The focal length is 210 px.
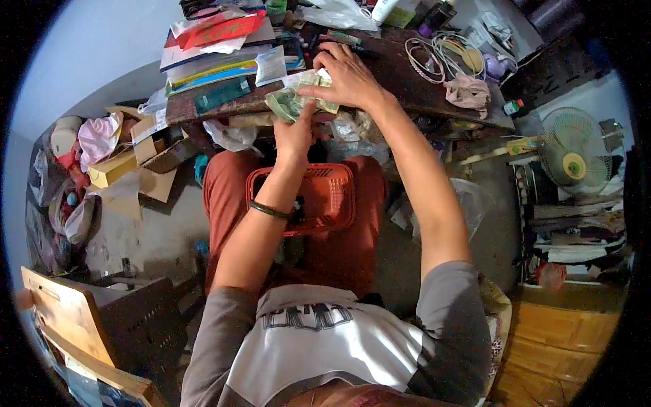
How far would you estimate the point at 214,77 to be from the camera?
280 millimetres

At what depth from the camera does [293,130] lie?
28.7 centimetres

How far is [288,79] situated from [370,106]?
153 millimetres

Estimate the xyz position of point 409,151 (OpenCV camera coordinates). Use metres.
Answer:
(0.127, -0.072, 0.282)

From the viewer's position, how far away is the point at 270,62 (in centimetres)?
28.4

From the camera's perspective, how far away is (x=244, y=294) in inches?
10.41

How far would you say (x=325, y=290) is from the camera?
0.431 metres

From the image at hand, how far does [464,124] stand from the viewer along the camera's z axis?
23.43 inches

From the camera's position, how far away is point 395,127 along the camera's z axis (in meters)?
0.281

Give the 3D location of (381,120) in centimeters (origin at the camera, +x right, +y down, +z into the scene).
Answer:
(8.7, -11.9, 28.8)

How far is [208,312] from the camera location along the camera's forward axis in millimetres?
231

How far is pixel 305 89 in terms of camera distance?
31.0 centimetres

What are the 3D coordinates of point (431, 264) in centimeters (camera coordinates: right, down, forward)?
(14.9, 8.9, 25.1)

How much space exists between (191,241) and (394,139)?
0.916 m
